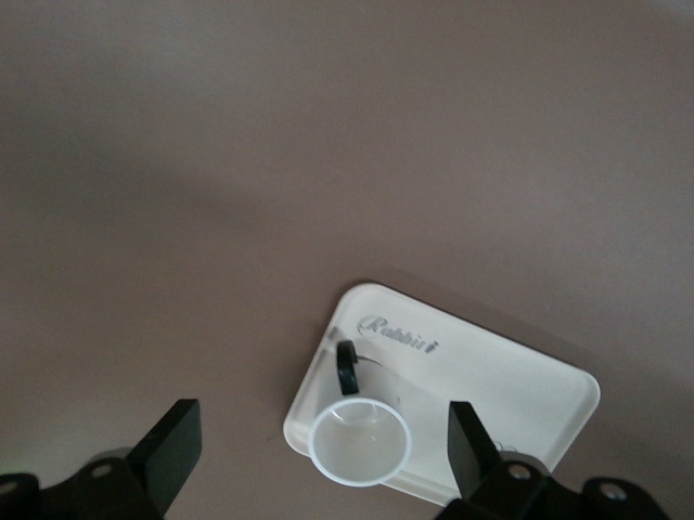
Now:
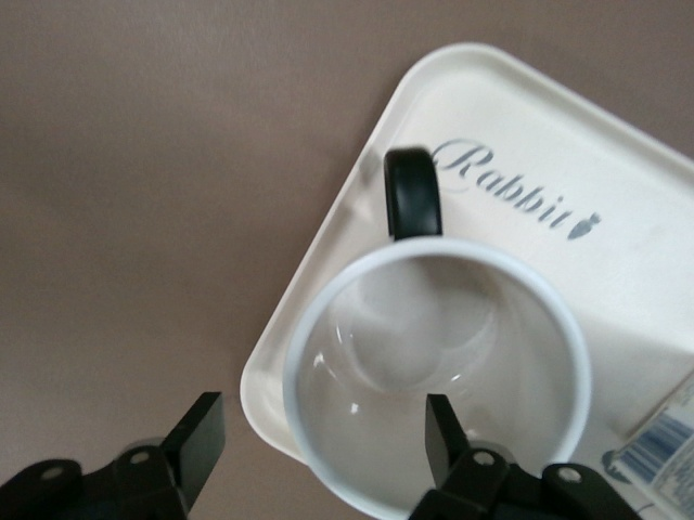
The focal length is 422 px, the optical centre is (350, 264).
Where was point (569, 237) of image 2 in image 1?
[425, 351]
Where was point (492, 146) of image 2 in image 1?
[386, 318]
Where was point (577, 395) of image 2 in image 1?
[405, 440]
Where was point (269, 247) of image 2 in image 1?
[289, 366]
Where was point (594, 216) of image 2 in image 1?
[435, 342]
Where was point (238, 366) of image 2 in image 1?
[279, 418]
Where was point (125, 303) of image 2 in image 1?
[222, 395]
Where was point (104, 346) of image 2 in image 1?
[214, 415]
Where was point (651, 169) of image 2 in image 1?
[457, 321]
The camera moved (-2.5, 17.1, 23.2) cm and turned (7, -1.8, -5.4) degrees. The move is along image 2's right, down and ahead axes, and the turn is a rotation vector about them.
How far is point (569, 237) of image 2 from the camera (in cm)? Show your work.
Match in image 1: (425, 351)
Lens distortion: small
With the camera's turn undone = (425, 351) rotated by (-7, 1.8, 5.4) degrees = (430, 415)
Shift in y = 415 - 237 = 178 px
Pixels from centre = 415 - 264 = 151 px
Depth = (focal length * move down - pixels from centre * move ahead) / shift = (422 * 17.1 - 151 * 23.2) / 178 = (7216.2 - 3503.2) / 178 = 3713 / 178 = 20.9 cm
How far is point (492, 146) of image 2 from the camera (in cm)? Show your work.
Match in image 1: (386, 318)
Lens distortion: small
With the camera's turn undone = (386, 318) rotated by (-7, 1.8, 5.4) degrees = (393, 376)
Shift in y = 376 - 146 = 230 px
Pixels from centre = 376 - 264 = 112 px
Depth = (focal length * move down - pixels from centre * move ahead) / shift = (422 * 17.1 - 112 * 23.2) / 230 = (7216.2 - 2598.4) / 230 = 4617.8 / 230 = 20.1 cm
